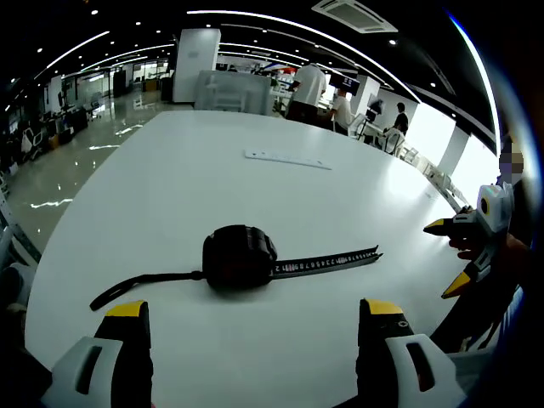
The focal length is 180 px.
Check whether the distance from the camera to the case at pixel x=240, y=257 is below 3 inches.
Nope.
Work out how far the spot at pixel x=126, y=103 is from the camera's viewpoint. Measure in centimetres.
324.6 centimetres.
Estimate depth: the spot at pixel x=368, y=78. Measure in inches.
150.0 inches.
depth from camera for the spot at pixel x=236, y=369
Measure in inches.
5.6 inches.
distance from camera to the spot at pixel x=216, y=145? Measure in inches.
19.6 inches.
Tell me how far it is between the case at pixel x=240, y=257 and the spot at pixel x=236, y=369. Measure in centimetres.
13.1 centimetres.
